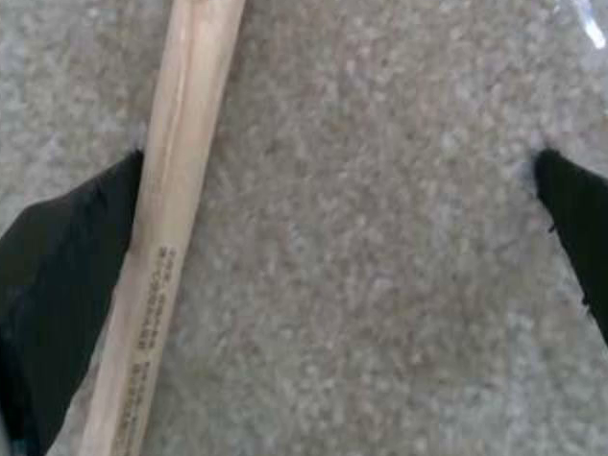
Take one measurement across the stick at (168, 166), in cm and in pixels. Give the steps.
Real size ≈ 1.4 cm
Edges: (144, 161), (203, 174)
Size in the image = √((203 − 144)² + (174 − 161)²) = 60 px
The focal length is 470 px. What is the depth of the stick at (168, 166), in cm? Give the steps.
Distance from the camera = focal length × real size ÷ size in the image = 470 × 1.4 ÷ 60 = 11.0 cm
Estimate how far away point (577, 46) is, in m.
0.11
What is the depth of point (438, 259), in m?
0.12
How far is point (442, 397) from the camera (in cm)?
11.8
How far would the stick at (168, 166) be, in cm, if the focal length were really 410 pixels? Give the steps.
Distance from the camera = focal length × real size ÷ size in the image = 410 × 1.4 ÷ 60 = 9.6 cm
